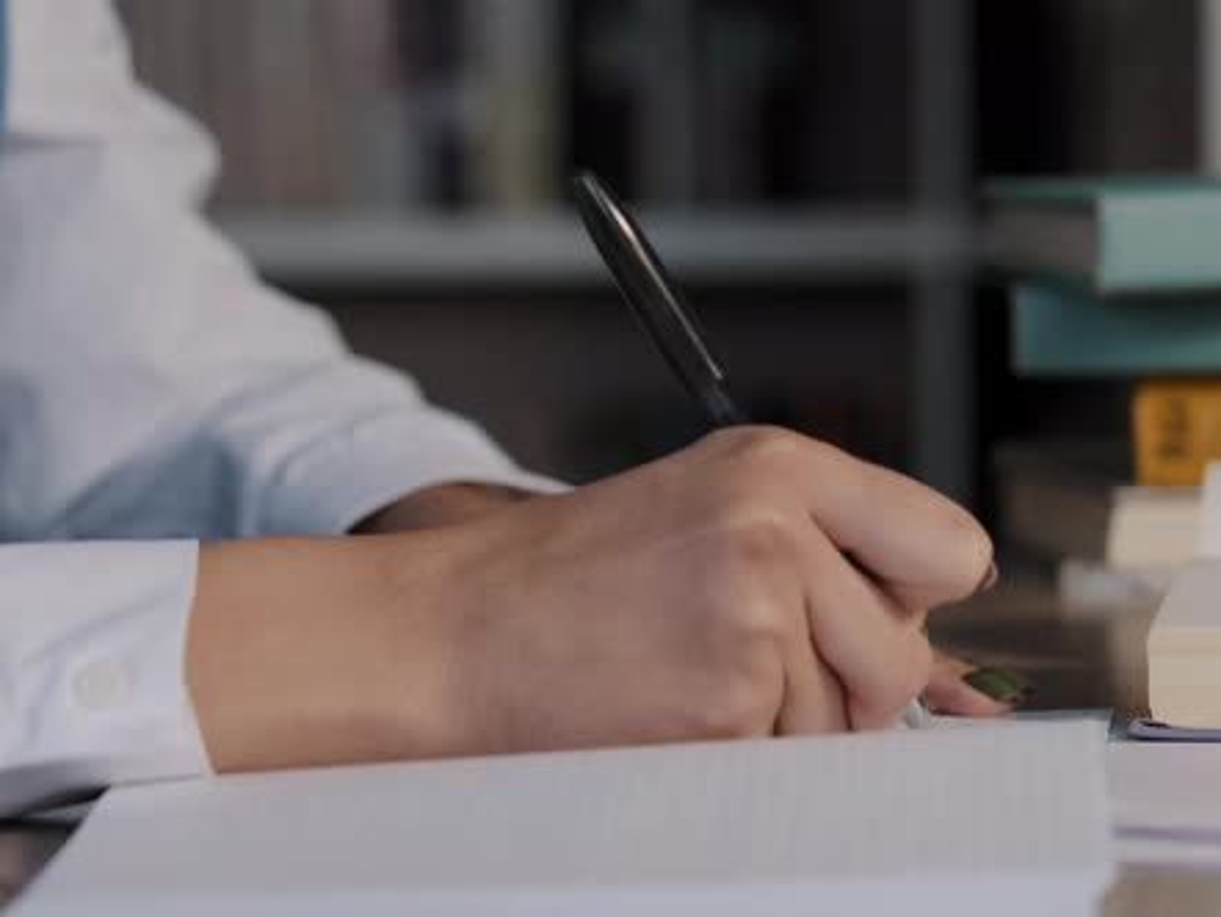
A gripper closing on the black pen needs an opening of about 9 mm.
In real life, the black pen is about 133 mm long.
